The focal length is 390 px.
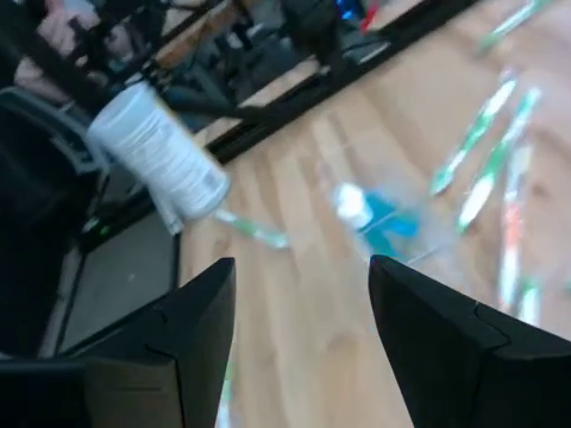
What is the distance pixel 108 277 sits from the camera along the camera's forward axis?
94.55 inches

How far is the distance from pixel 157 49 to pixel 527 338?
5.865 feet

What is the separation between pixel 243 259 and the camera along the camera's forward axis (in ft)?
1.755

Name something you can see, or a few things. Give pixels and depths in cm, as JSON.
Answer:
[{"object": "frosted white cup", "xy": [161, 150], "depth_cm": 56.5}, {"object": "holder", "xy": [375, 214], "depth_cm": 36.8}]

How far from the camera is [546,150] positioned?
1.294ft

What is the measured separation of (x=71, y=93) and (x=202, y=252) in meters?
0.317

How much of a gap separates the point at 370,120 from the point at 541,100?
21.2cm

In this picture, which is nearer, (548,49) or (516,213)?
(516,213)

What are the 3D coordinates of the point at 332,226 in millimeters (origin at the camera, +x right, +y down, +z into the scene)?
(58, 15, 486)

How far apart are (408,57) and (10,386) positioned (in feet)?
2.224

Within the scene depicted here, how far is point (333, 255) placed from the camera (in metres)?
0.457

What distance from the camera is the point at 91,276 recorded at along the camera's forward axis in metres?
2.537

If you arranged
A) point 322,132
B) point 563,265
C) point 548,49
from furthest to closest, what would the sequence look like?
1. point 322,132
2. point 548,49
3. point 563,265

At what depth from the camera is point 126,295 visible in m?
2.155

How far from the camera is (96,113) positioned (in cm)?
60.7

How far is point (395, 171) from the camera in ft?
1.594

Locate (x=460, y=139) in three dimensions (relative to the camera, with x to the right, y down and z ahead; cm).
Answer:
(20.5, -8.7, 46.1)

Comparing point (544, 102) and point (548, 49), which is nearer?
point (544, 102)
